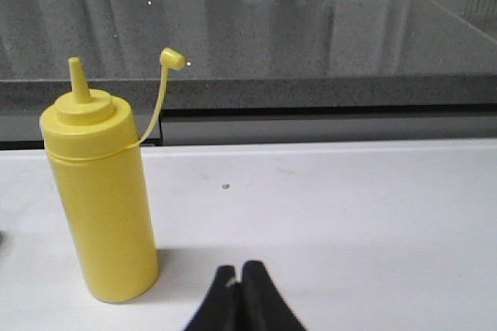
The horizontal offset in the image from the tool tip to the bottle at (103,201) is four inches left.
